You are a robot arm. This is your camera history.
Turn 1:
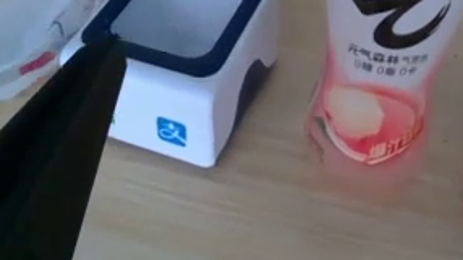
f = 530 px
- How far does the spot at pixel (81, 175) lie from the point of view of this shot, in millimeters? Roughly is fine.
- about 101 millimetres
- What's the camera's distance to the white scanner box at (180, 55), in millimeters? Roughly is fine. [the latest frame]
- about 296 millimetres
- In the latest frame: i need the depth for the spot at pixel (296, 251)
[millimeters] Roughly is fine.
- about 284 millimetres
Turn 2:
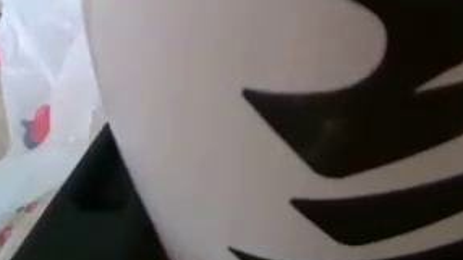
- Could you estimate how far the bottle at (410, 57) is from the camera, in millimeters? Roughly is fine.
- about 50 millimetres
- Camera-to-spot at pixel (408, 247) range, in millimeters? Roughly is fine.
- about 63 millimetres
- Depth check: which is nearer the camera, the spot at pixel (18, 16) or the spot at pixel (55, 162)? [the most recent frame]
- the spot at pixel (55, 162)
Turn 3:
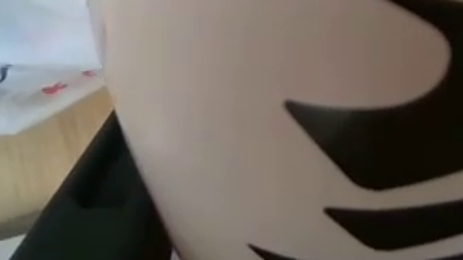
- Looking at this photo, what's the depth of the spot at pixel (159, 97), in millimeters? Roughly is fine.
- about 62 millimetres
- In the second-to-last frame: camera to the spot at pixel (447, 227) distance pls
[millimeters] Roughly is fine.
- about 61 millimetres
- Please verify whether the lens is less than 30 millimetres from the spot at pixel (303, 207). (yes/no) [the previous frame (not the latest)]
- no
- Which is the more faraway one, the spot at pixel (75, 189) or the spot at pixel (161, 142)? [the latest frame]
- the spot at pixel (75, 189)
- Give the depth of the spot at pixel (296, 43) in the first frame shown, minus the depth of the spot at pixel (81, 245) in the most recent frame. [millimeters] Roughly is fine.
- 312 millimetres
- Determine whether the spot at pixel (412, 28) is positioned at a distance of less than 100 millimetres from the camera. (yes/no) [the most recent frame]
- yes
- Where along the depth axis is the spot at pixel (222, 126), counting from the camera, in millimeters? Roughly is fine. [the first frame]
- about 306 millimetres
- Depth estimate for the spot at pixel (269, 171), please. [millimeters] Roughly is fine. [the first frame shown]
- about 316 millimetres
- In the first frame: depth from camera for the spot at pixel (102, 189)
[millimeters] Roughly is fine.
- about 313 millimetres
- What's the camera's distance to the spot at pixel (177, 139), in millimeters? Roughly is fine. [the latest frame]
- about 64 millimetres
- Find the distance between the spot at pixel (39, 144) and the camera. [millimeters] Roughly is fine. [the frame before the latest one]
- about 280 millimetres
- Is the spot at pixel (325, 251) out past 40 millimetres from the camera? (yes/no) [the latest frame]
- yes
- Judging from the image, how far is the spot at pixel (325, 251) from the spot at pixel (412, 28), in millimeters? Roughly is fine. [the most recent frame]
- about 31 millimetres
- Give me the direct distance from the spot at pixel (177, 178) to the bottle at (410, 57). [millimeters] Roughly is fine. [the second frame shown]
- about 32 millimetres
